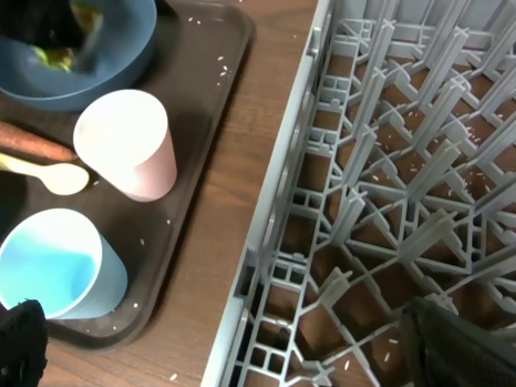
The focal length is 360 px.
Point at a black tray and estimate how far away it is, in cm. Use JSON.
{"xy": [183, 77], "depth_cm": 41.0}
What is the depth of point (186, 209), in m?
0.33
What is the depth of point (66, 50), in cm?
38.5
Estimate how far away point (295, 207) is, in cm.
31.1
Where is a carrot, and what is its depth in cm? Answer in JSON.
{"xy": [3, 134], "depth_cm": 37.7}
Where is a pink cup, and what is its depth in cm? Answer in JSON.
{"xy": [122, 131], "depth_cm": 31.9}
